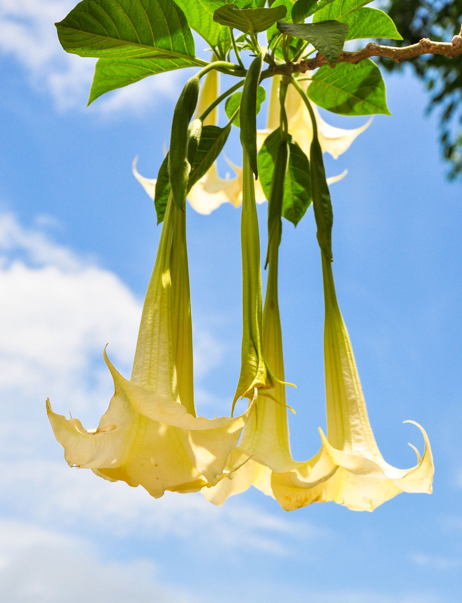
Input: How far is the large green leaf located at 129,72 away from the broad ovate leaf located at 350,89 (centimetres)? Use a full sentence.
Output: The estimated distance from the broad ovate leaf located at 350,89 to the large green leaf located at 129,72 is 18 centimeters.
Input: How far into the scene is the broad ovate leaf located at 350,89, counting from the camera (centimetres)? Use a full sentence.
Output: The broad ovate leaf located at 350,89 lies at roughly 69 centimeters from the camera.
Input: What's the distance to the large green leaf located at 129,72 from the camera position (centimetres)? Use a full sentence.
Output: From the lens, the large green leaf located at 129,72 is about 67 centimeters away.
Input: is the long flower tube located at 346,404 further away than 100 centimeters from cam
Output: no
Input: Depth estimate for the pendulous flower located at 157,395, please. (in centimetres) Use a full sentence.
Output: Looking through the camera, the pendulous flower located at 157,395 is about 48 centimeters away.
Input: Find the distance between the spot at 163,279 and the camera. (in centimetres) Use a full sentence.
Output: The camera depth at the spot at 163,279 is 54 centimeters.
